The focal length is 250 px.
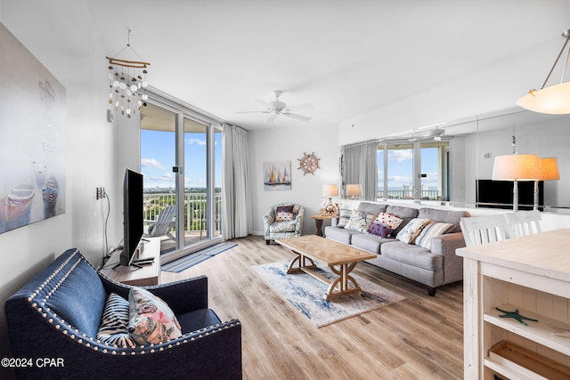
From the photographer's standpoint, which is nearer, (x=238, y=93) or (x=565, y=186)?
(x=565, y=186)

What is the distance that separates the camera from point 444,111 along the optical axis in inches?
136

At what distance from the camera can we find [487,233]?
64.4 inches

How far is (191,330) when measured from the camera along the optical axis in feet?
4.45

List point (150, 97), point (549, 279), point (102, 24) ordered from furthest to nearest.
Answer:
point (150, 97)
point (102, 24)
point (549, 279)

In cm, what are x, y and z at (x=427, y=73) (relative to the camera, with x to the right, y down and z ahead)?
(175, -143, 307)

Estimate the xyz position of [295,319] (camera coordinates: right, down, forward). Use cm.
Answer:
(9, 120, 231)

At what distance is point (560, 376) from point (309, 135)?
17.5 ft

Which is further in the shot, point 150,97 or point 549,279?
point 150,97

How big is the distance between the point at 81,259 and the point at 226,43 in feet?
6.99

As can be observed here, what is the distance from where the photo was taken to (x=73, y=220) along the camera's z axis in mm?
1624

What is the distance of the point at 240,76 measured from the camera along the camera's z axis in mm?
3113

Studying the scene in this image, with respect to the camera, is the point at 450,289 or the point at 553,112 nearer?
the point at 553,112

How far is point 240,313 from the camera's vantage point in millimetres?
2428

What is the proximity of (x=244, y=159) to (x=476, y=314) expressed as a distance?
528cm

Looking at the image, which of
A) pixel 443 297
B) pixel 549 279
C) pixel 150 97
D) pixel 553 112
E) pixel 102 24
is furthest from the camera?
pixel 150 97

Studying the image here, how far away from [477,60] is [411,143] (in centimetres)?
143

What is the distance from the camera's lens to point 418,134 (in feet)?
12.7

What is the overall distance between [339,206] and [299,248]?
257 centimetres

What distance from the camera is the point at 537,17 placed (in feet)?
6.70

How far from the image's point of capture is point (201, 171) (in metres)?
4.96

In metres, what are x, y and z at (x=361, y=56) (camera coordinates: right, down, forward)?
(0.81, -1.42, 2.66)

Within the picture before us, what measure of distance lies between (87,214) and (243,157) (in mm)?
4136
